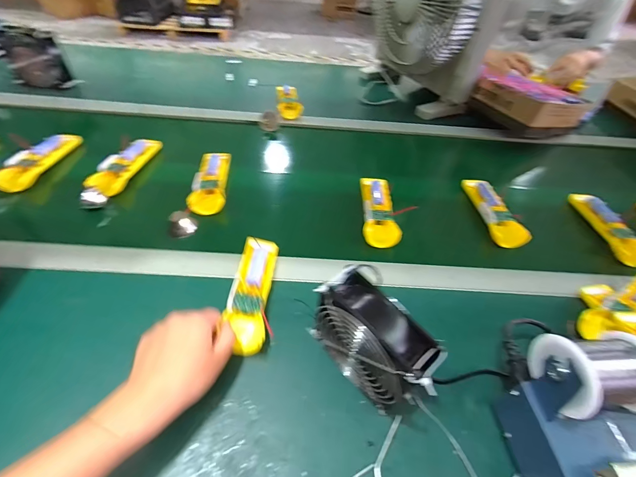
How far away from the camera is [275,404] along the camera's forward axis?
1.145ft

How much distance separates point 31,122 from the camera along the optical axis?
1.000 metres

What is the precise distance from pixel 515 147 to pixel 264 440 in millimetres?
858

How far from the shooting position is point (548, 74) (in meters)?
0.954

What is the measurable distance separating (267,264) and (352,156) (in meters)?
0.661

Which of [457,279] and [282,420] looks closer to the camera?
[282,420]

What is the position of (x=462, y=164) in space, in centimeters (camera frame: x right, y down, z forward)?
(40.1, -20.6, 88.8)

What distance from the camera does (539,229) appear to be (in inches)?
26.10

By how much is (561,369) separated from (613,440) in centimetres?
7.4

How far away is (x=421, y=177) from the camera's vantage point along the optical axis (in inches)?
37.79

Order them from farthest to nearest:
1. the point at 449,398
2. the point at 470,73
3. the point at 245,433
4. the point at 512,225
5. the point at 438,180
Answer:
the point at 438,180
the point at 470,73
the point at 512,225
the point at 449,398
the point at 245,433

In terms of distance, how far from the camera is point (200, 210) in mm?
517

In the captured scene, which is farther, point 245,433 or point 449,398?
point 449,398

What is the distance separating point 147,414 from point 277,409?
0.434 ft

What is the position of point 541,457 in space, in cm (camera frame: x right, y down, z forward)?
(19.9, 19.5, 28.3)

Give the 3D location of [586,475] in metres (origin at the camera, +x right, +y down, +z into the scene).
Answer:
(0.220, 0.194, 0.261)

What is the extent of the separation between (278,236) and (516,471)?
84.6 centimetres

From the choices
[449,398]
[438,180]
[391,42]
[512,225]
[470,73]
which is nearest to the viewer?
[449,398]

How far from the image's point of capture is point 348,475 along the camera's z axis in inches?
12.17

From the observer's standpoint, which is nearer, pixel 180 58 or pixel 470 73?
pixel 470 73

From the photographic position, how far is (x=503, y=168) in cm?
81.5

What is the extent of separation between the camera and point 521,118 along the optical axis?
0.690m

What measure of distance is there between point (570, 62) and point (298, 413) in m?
1.152
